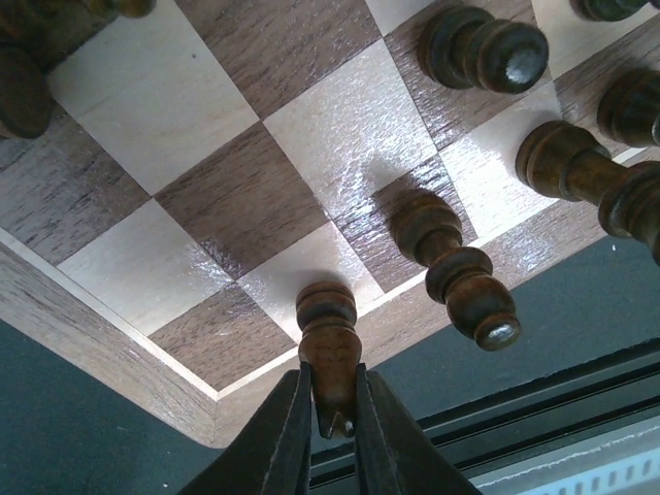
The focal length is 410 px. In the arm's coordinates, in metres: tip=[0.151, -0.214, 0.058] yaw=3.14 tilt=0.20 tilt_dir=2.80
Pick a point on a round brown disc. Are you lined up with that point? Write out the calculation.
Round brown disc: pixel (26, 105)
Spot straight below the gripper: (334, 390)
Gap right in the picture ~ -0.053 m
Gap up in the picture ~ 0.063 m
Picture right, in the arm's axes = (cos(yaw), sin(yaw)) = (cos(3.14), sin(3.14)) = (-1.000, 0.002)
Picture up, in the arm's axes = (-sin(yaw), cos(yaw)) = (-0.002, -1.000)
Move = gap right * picture right + gap up * picture up = -0.053 * (-1.000, 0.002) + 0.063 * (-0.002, -1.000) = (0.053, -0.063) m
New position = tip + move = (0.151, -0.214) + (0.053, -0.063) = (0.204, -0.277) m
Distance to move = sqrt(0.053**2 + (-0.063)**2) = 0.082 m
Lined up (within 0.02 m)? 0.082 >= 0.02, so no
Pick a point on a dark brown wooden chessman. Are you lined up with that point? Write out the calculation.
Dark brown wooden chessman: pixel (461, 283)
Spot straight below the gripper: (334, 390)
Gap right in the picture ~ 0.025 m
Gap up in the picture ~ 0.030 m
Picture right, in the arm's axes = (cos(yaw), sin(yaw)) = (cos(3.14), sin(3.14)) = (-1.000, 0.002)
Picture up, in the arm's axes = (-sin(yaw), cos(yaw)) = (-0.002, -1.000)
Move = gap right * picture right + gap up * picture up = 0.025 * (-1.000, 0.002) + 0.030 * (-0.002, -1.000) = (-0.025, -0.030) m
New position = tip + move = (0.151, -0.214) + (-0.025, -0.030) = (0.126, -0.244) m
Distance to move = sqrt((-0.025)**2 + (-0.030)**2) = 0.039 m
Lined up (within 0.02 m)? 0.039 >= 0.02, so no
